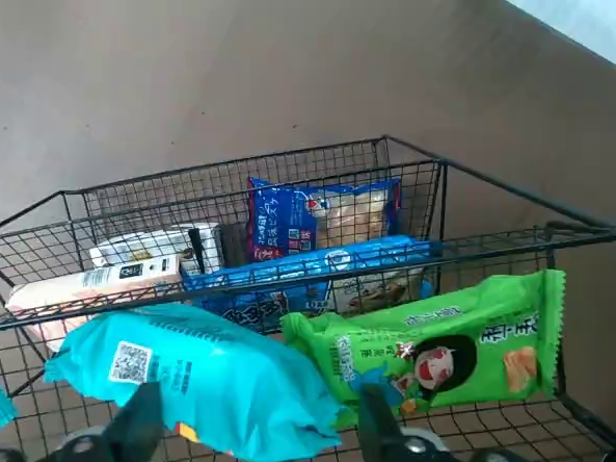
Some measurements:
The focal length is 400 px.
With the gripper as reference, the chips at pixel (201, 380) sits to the left.
